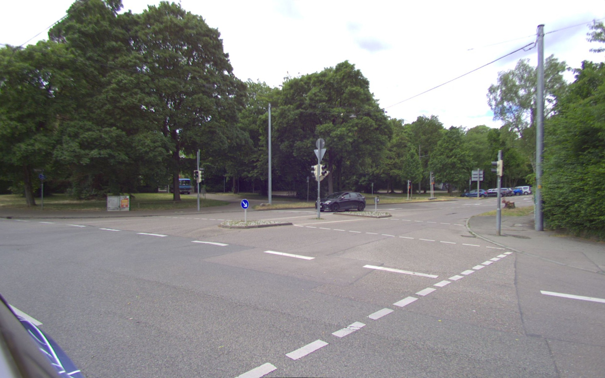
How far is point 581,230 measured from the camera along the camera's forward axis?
38.8 ft

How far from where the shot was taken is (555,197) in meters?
12.7

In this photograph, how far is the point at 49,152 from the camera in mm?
20443

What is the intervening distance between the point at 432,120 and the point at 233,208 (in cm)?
4812

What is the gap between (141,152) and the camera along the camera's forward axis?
22056 mm

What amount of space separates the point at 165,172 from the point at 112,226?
10875mm

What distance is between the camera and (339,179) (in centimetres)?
4508

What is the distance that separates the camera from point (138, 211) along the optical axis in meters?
23.1

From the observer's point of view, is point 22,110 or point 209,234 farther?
point 22,110

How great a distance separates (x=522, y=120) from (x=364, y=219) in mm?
20360

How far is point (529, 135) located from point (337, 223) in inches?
979

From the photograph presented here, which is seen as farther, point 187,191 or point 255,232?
point 187,191

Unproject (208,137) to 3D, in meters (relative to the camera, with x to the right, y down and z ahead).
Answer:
(-7.15, -3.94, 25.18)

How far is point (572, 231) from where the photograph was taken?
1246 centimetres

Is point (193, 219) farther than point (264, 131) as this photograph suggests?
No

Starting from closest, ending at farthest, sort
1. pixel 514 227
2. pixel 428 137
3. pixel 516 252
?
pixel 516 252 < pixel 514 227 < pixel 428 137

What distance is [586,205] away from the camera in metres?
11.1

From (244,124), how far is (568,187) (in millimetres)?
34145

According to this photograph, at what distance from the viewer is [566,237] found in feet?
38.5

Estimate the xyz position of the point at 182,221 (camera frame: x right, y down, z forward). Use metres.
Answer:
(-6.00, 1.73, 16.38)

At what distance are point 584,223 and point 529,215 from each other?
10.1 meters

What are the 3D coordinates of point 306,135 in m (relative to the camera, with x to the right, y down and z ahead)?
(0.83, -5.08, 31.37)

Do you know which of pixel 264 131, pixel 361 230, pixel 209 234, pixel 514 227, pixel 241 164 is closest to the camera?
pixel 209 234
